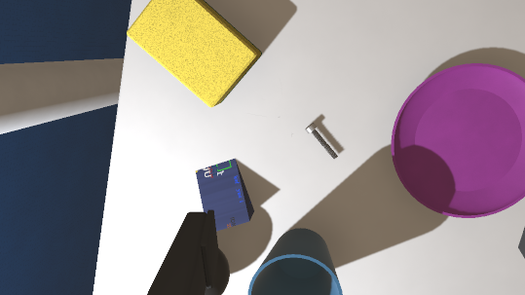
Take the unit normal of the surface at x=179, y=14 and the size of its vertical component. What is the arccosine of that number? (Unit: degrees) 0
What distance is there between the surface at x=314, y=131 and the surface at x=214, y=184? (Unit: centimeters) 12
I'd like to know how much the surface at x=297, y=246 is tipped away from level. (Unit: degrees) 82
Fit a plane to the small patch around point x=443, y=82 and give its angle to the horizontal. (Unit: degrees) 23
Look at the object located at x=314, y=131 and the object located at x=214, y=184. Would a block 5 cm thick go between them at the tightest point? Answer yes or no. yes
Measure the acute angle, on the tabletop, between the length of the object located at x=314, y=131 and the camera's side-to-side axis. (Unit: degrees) 49
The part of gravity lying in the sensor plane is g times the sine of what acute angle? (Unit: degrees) 14
